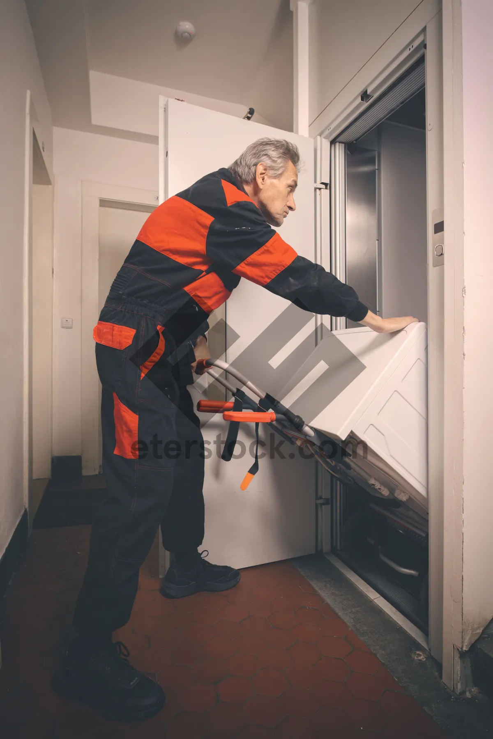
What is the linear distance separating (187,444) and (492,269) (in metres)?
1.19

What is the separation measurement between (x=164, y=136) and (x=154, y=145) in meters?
1.94

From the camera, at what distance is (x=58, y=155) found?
3.10 m

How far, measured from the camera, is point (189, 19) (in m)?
2.42

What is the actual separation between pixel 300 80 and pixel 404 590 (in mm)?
2440

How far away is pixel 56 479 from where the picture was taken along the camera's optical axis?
124 inches

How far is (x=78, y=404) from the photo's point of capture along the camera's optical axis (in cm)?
320

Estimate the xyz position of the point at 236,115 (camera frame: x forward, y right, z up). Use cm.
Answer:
(326, -8, 205)

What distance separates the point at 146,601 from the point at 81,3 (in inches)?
112

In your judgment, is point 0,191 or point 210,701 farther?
point 0,191

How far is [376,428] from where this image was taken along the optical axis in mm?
1171

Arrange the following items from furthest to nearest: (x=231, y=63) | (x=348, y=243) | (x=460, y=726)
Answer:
1. (x=231, y=63)
2. (x=348, y=243)
3. (x=460, y=726)

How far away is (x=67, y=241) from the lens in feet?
10.3

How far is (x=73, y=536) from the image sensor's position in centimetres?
214

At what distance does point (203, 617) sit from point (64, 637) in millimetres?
472

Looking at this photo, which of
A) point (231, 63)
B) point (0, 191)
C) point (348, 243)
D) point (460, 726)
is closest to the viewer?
point (460, 726)

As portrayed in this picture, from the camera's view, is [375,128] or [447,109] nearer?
[447,109]

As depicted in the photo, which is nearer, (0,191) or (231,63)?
(0,191)

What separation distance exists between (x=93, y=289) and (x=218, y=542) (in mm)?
2275

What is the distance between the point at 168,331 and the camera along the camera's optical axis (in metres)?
1.20

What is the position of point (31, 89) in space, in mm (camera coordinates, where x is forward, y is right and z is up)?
(2203, -1170, 1524)

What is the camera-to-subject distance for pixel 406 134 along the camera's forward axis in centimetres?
230

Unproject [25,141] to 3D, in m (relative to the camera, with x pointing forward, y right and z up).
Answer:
(2.02, -1.10, 1.14)
